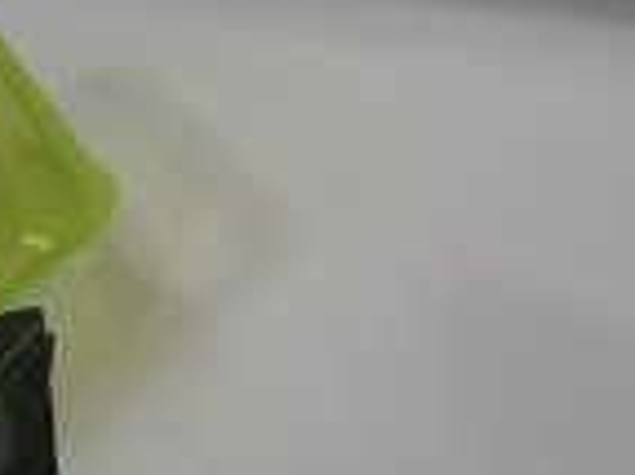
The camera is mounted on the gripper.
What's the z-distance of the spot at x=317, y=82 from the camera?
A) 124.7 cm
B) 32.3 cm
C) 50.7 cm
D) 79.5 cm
B) 32.3 cm
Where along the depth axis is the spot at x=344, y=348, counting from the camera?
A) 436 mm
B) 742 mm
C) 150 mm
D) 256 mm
D) 256 mm
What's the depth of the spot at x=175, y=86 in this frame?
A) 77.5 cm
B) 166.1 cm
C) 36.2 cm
C) 36.2 cm
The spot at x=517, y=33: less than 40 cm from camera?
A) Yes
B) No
A) Yes
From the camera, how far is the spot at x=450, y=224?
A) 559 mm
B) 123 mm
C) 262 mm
C) 262 mm
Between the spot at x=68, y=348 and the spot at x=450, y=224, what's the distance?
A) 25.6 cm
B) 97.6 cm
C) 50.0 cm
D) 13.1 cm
D) 13.1 cm
